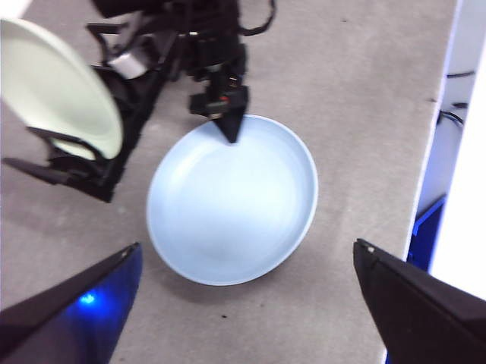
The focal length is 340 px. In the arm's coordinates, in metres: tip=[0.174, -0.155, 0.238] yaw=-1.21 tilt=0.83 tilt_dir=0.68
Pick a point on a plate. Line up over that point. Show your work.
Plate: at (231, 206)
Going straight down, the gripper lands at: (330, 302)
Error right in the image ≈ -0.100 m
Error up in the image ≈ 0.109 m
Image right, in the arm's axes = (cos(yaw), sin(yaw)) = (cos(-1.21), sin(-1.21)) = (0.353, -0.936)
Image up, in the arm's axes = (-sin(yaw), cos(yaw)) = (0.936, 0.353)
Move = error right · image right + error up · image up = -0.100 · (0.353, -0.936) + 0.109 · (0.936, 0.353) = (0.067, 0.132) m
Target = tip + move = (0.174, -0.155) + (0.067, 0.132) = (0.241, -0.023) m
Length of the move = √(0.067² + 0.132²) = 0.148 m
Lined up before moving (within 0.02 m)? 0.148 ≥ 0.02, so no
